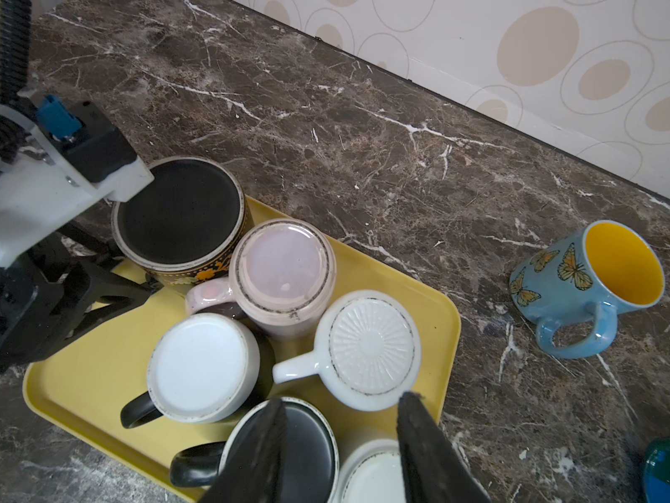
Out of the surface at (282, 137) and the adjacent pink mug near (282, 265), which is closer in? -> the adjacent pink mug near (282, 265)
Figure out whether the upended dark mug near (179, 212) or the surface at (58, 35) is nearer the camera. -> the upended dark mug near (179, 212)
Figure out whether the surface at (39, 170) or the surface at (291, 209) is nearer the camera. -> the surface at (39, 170)
Depth to the surface at (65, 296), please. Give it in cm. -> 18 centimetres
